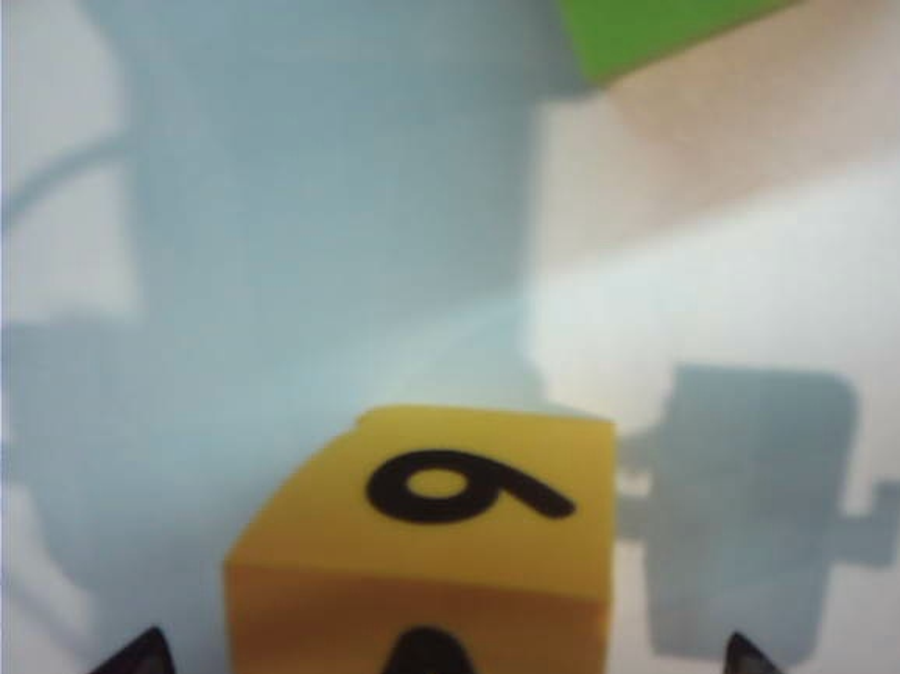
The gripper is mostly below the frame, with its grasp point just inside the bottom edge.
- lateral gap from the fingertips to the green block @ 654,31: 0.8 inches to the right
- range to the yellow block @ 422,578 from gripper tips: 0.7 inches
